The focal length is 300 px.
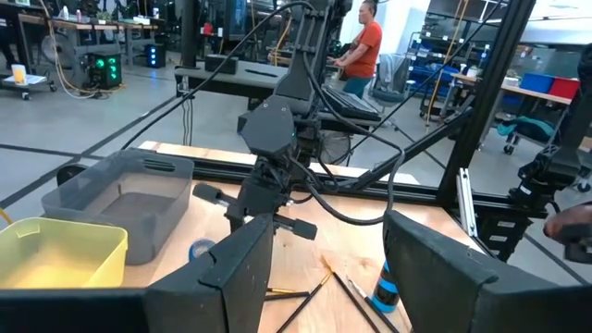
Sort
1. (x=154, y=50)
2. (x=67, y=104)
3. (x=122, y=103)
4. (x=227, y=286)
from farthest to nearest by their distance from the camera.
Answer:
(x=154, y=50) > (x=122, y=103) > (x=67, y=104) > (x=227, y=286)

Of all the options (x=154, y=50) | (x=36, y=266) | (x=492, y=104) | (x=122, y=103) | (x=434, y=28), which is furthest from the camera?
(x=154, y=50)

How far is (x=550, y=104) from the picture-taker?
138.96 inches

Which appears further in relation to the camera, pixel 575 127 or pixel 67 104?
pixel 67 104

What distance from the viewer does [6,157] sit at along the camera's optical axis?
2159 millimetres

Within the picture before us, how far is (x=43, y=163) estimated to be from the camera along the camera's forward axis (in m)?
2.177

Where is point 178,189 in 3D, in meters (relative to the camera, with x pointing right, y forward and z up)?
(-0.217, 0.537, -0.035)

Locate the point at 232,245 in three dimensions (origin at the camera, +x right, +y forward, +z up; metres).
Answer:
(-0.017, 0.078, -0.020)

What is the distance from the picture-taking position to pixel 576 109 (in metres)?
0.637

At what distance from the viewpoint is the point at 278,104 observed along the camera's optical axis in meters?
0.365

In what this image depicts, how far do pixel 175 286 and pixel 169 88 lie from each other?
5.324m

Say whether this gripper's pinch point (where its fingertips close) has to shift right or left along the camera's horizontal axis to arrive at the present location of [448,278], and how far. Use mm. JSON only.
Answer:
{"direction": "right", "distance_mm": 24}

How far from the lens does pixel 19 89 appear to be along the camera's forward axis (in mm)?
3307

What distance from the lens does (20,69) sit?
328.7 centimetres

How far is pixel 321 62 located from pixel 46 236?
1.469ft

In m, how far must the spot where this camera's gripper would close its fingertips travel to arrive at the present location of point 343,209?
0.518

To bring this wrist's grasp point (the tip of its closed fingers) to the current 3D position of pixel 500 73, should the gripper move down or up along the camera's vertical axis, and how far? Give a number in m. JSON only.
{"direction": "up", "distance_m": 0.207}

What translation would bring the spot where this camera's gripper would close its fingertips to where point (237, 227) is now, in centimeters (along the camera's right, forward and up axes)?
(-9.4, 30.2, -6.0)

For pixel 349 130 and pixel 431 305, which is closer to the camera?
pixel 431 305

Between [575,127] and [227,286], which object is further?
[575,127]

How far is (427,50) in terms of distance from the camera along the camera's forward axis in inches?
184.58

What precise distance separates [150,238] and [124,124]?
10.627 feet

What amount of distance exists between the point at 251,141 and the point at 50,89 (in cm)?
457.8

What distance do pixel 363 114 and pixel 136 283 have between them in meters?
0.927

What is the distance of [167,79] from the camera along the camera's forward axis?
516.8 centimetres

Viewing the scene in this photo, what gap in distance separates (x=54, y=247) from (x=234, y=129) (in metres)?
3.120

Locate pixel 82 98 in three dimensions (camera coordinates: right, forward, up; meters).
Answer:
(-2.656, 3.646, 0.872)
